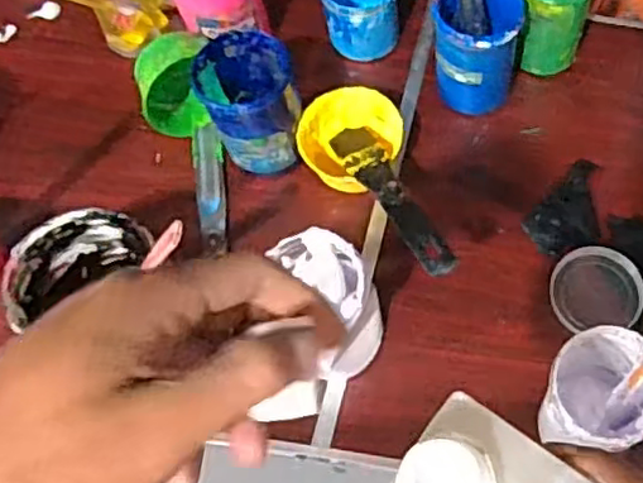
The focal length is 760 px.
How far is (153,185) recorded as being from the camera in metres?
0.95

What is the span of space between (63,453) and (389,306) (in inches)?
23.14

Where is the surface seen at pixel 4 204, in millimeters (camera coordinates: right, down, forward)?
(-336, -49, 956)

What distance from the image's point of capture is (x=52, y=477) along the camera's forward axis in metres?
0.23

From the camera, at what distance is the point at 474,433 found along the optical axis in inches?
12.91

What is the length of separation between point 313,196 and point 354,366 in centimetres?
19.7

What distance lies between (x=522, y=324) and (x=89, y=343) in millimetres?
598

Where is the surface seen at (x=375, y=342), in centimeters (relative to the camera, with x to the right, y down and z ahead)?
(6.1, 9.9, 79.3)

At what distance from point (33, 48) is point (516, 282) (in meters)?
0.66

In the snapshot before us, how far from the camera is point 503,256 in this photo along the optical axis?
0.81 metres

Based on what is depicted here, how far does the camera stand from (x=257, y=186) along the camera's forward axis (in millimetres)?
892

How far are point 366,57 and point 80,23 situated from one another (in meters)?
0.36

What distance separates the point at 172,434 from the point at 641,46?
85.8 centimetres

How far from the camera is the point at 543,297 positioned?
2.640 ft

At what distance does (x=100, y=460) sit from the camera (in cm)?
23.1

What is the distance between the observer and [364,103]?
87.3cm

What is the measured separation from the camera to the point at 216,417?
0.24 metres

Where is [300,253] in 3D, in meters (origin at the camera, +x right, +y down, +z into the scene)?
(-0.014, 0.008, 0.731)
